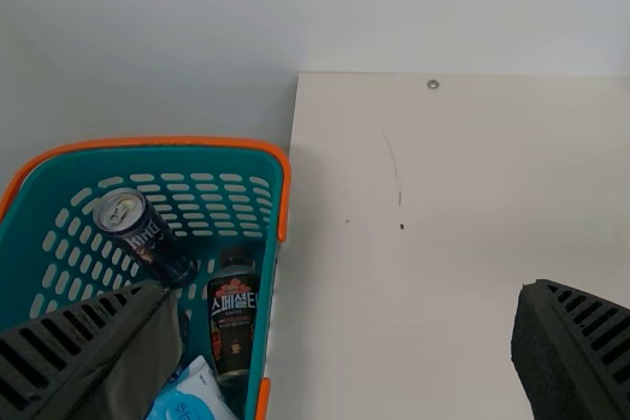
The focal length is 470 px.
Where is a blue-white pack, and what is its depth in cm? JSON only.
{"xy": [192, 419], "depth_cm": 48.9}
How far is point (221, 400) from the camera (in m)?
0.506
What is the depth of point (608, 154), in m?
0.542
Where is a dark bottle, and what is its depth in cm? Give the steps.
Position in the image: (231, 290)
Edge pixels: (223, 384), (237, 246)
Size in pixels = √((237 − 223)² + (384 − 246)²) = 139 px
Actual size ≈ 17.0 cm
Depth = focal length × actual size ÷ size in pixels = 470 × 17.0 ÷ 139 = 57.5 cm
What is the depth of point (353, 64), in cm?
58.1
